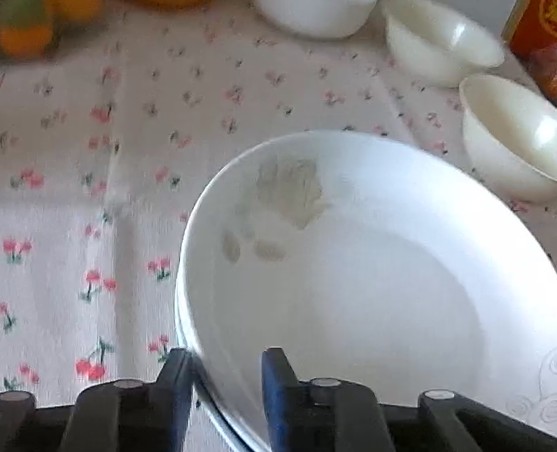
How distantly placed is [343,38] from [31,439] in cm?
40.8

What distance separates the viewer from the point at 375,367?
19.8 cm

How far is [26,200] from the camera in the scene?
0.230m

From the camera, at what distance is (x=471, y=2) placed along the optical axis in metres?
0.544

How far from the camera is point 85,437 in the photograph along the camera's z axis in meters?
0.075

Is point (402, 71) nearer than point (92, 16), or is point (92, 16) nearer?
point (92, 16)

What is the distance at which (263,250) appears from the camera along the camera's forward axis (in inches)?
8.19

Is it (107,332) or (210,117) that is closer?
(107,332)

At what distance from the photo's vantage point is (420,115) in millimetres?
370

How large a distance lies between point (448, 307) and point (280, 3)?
0.264 m

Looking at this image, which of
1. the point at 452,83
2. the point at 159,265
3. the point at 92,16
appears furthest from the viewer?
the point at 452,83

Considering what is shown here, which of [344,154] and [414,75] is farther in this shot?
[414,75]

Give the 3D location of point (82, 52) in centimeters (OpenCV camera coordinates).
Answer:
(-12.7, -11.6, 31.5)

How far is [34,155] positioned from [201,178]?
3.51 inches

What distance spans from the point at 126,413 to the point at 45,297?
4.96 inches

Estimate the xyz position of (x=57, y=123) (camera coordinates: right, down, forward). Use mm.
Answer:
(-122, -58, 268)

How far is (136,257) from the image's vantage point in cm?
22.5

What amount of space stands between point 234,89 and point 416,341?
202mm

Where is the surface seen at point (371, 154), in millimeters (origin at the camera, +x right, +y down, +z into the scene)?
(43, -32, 235)

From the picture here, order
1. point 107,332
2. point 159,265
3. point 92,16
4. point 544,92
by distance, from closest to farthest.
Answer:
point 107,332, point 159,265, point 92,16, point 544,92

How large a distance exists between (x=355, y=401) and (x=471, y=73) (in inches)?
13.68

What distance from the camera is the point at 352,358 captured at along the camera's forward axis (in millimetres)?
198

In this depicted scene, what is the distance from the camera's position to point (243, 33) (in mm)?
386
